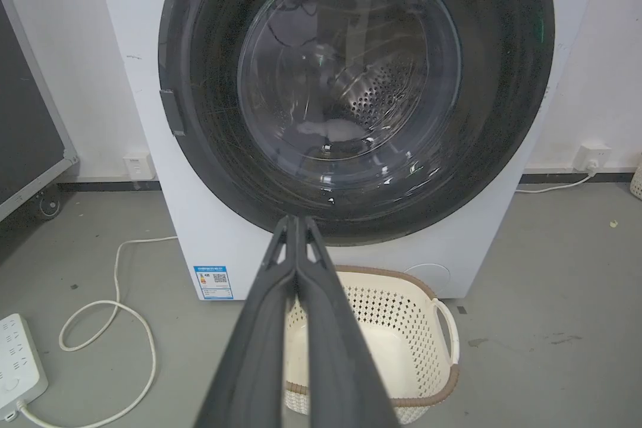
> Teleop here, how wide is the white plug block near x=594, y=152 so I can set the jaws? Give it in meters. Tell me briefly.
It's about 0.107 metres across.
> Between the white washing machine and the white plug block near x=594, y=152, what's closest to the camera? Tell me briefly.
It looks like the white washing machine is nearer.
